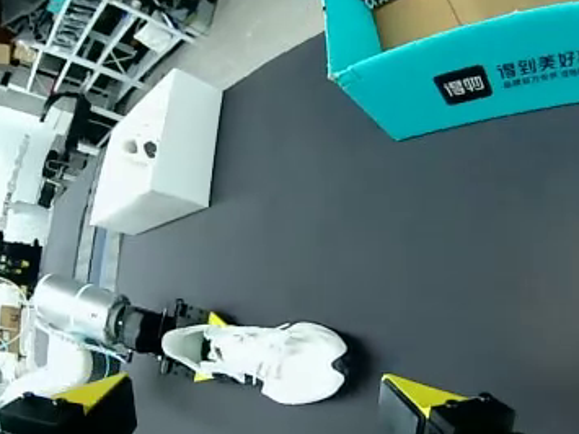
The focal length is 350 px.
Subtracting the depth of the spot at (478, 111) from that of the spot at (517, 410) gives -9.7 cm.
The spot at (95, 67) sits 339.2 cm from the camera.
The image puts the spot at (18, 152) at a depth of 310.3 cm.
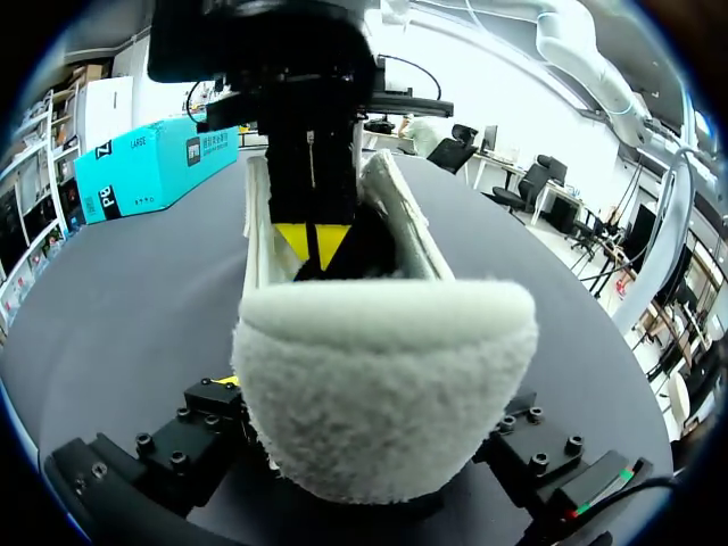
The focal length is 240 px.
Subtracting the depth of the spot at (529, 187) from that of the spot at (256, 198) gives -205.2 cm.
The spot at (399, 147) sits 229.0 cm from the camera.
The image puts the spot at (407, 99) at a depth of 8.8 cm.
